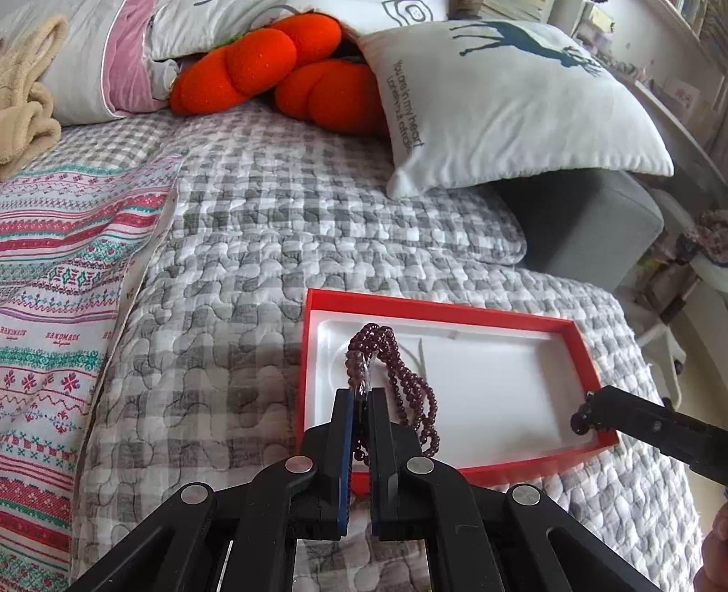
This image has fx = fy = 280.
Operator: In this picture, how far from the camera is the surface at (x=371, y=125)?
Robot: 0.471 meters.
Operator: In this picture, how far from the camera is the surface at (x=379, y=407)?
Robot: 0.106 meters.
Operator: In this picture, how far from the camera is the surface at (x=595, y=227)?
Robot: 0.336 meters.
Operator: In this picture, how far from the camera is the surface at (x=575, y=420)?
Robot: 0.161 meters.
